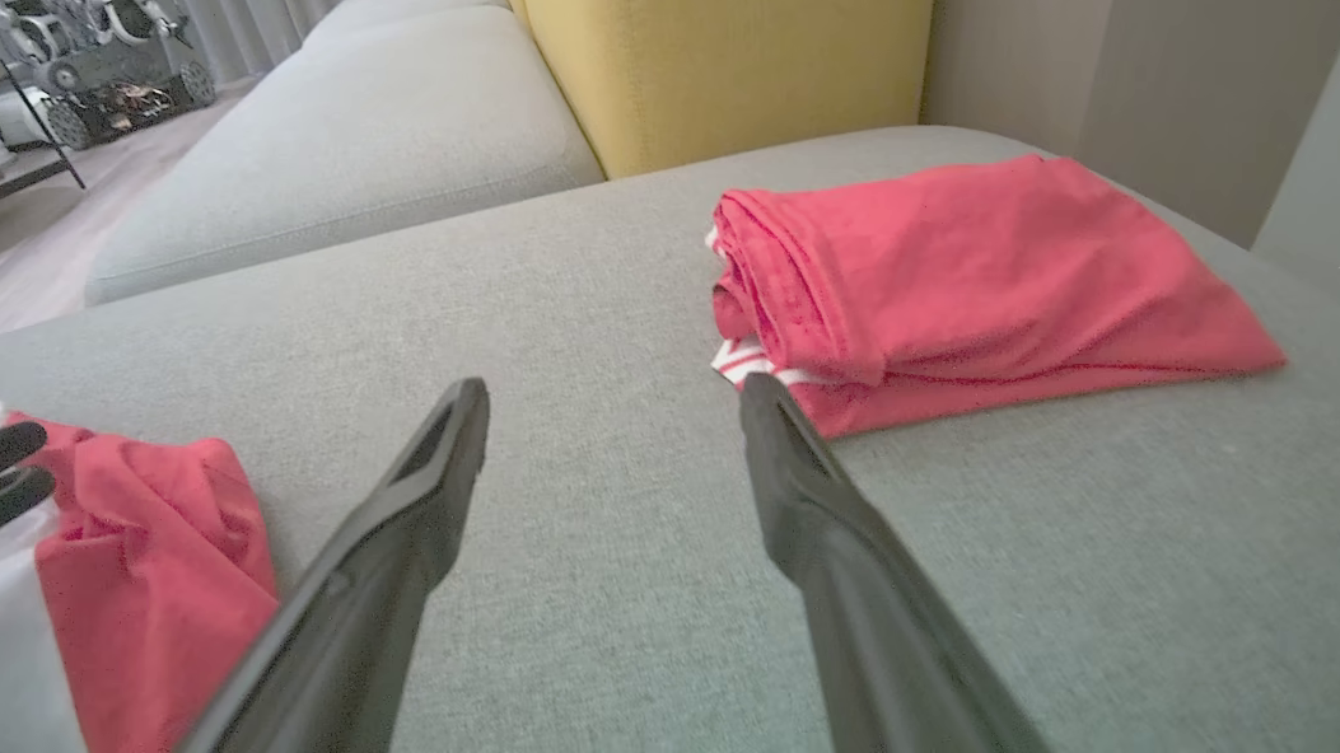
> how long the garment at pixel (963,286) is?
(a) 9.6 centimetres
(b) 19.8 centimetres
b
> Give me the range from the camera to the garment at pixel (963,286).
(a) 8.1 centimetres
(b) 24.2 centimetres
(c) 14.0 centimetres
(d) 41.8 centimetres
b
